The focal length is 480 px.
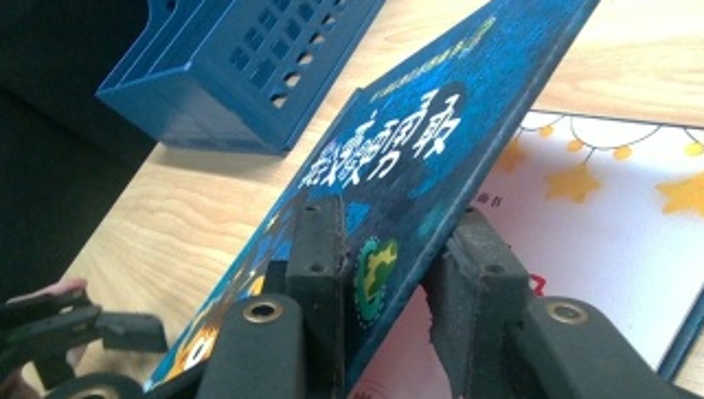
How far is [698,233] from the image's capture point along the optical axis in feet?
0.468

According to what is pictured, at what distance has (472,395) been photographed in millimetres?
78

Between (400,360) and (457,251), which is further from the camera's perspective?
(400,360)

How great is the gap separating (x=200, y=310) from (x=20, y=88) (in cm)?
100.6

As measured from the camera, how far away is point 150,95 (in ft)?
1.213

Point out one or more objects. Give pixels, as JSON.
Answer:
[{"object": "cover", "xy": [452, 132]}]

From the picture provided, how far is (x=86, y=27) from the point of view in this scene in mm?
1057

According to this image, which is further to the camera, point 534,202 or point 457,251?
point 534,202

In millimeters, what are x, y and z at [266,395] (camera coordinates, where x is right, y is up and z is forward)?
(-10, -23, 54)

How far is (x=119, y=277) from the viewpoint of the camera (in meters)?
0.405

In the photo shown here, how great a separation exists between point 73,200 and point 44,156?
0.113m

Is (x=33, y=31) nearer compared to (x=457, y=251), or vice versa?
(x=457, y=251)

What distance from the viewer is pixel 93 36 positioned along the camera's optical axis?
3.502ft

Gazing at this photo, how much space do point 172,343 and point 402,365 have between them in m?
0.174

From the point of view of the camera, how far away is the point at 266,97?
0.318 meters

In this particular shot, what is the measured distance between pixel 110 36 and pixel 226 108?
0.968 metres

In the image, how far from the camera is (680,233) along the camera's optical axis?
5.74 inches

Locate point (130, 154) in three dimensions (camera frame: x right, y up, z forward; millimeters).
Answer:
(-537, 109, 1149)
